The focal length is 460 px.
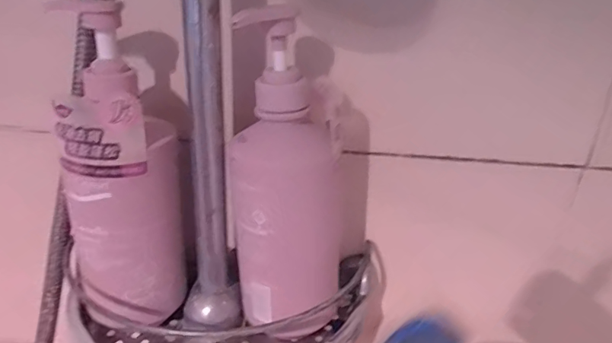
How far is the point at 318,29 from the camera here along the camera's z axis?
0.397 meters

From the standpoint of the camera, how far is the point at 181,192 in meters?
0.367

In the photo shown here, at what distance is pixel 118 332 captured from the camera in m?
0.380

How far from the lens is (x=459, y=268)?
0.446 metres

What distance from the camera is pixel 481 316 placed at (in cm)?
45.7

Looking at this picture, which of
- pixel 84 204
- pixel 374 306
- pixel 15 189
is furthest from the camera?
pixel 15 189

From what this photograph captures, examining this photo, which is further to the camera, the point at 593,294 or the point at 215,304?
the point at 593,294

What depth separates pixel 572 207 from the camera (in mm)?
417

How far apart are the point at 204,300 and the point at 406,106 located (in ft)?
0.837

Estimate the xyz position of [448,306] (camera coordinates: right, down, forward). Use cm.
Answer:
(14.1, 13.4, 45.2)

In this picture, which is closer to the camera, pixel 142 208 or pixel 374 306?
pixel 142 208

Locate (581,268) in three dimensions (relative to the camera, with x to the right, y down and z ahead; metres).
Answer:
(0.268, 0.094, 0.441)

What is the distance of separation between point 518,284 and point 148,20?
16.43 inches

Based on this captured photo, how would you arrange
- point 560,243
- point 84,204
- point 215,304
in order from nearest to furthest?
point 84,204 < point 215,304 < point 560,243

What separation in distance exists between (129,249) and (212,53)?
0.504 feet

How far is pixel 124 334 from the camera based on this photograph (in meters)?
0.379

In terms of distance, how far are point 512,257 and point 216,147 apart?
0.301 metres

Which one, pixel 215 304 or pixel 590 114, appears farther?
pixel 590 114

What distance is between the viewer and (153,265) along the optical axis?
0.352 m

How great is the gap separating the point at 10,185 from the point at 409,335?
498 millimetres

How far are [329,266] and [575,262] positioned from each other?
25.0 cm

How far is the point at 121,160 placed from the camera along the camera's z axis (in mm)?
308

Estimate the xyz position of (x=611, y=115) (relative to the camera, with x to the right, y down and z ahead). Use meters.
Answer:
(0.309, -0.056, 0.461)
